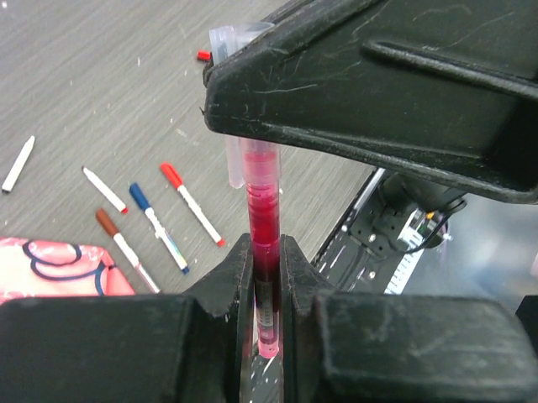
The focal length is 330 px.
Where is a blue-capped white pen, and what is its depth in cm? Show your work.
Location: (135, 191)
Edge pixels: (131, 185), (186, 273)
Apparent span = √((186 - 131)² + (273 - 185)²) = 104 px
Physical span ≈ 14.0 cm
Distance from the camera = focal length · physical span / apparent span = 330 · 14.0 / 104 = 44.4 cm
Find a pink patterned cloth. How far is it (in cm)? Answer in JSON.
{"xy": [36, 268], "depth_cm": 37.5}
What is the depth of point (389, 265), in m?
0.494
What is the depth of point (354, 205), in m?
0.513
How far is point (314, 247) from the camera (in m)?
0.483
